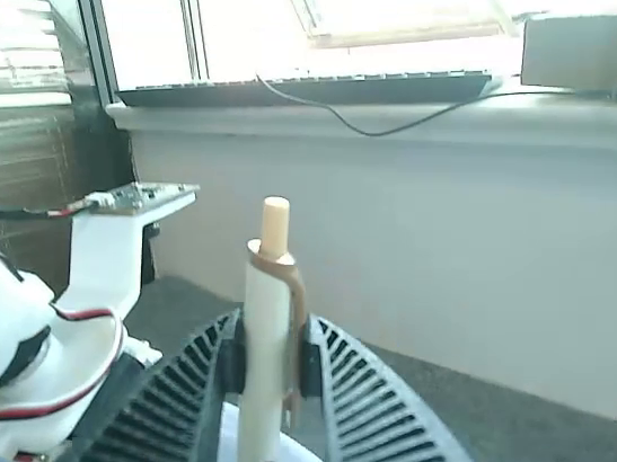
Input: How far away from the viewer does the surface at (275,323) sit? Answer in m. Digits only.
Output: 0.116
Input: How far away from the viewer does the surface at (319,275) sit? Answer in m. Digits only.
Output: 0.593
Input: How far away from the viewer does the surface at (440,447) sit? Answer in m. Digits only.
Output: 0.084
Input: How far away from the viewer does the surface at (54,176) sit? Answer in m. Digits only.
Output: 0.713
